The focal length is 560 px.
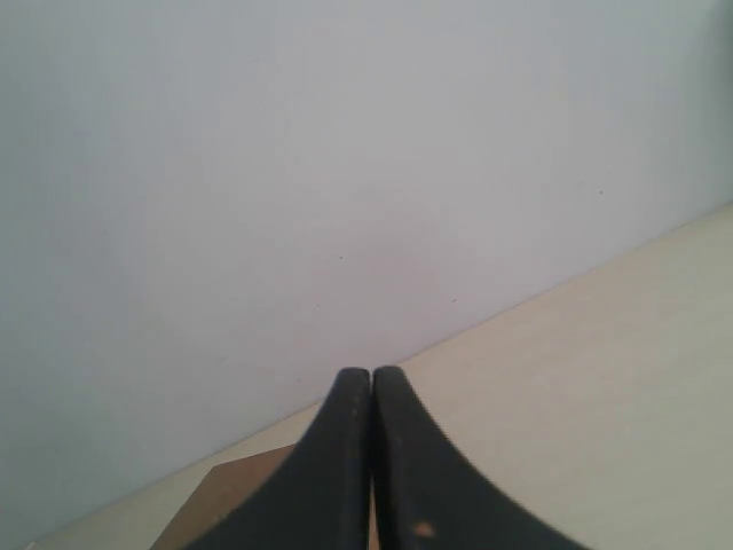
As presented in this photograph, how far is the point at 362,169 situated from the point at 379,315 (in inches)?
7.52

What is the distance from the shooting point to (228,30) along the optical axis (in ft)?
1.856

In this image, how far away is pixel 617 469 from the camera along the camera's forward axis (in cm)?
40.4

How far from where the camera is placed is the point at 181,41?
57.1 centimetres

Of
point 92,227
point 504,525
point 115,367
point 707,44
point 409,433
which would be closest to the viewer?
point 504,525

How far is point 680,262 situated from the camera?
585mm

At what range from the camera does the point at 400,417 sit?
0.306 feet

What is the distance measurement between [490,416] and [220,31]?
46.1cm

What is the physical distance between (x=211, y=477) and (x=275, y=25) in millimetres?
434

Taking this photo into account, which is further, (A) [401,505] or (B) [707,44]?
(B) [707,44]

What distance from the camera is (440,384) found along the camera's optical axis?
2.115 ft

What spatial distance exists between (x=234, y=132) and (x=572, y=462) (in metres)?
0.451

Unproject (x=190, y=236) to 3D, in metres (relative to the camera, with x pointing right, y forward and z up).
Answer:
(-0.203, 0.663, 0.019)

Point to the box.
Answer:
(235,494)

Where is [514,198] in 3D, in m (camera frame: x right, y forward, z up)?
(0.169, 0.637, 0.061)

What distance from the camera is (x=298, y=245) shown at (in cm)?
66.8

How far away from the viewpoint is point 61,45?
0.575 m

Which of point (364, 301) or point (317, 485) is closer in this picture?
point (317, 485)
